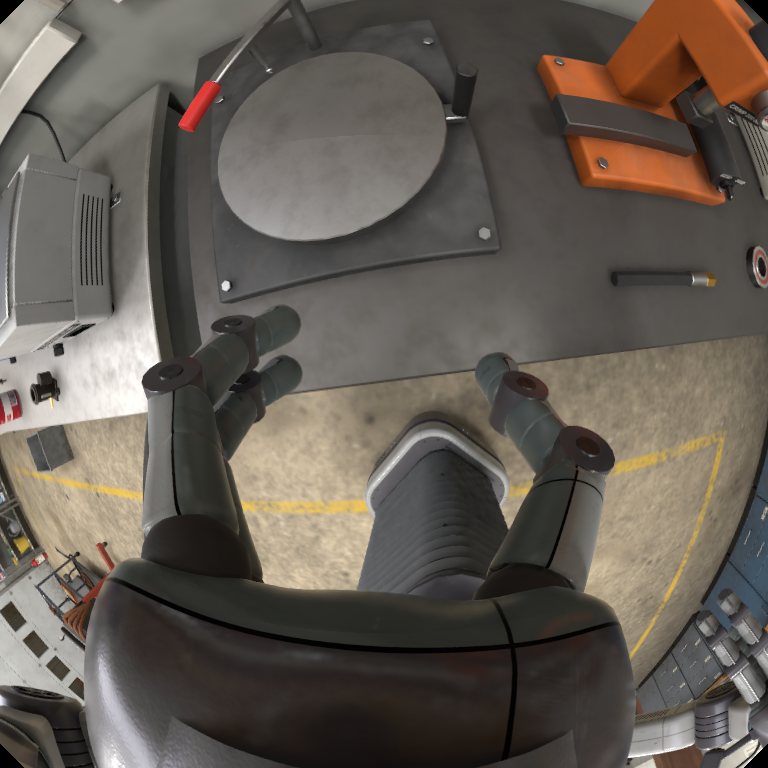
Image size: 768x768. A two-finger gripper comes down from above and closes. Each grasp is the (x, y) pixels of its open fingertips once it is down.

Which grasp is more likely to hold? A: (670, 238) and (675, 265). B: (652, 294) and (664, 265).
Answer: B

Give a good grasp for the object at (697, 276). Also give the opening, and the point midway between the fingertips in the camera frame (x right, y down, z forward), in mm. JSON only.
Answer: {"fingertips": [[664, 264], [668, 293]], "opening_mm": 41, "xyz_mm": [406, -151, 309]}

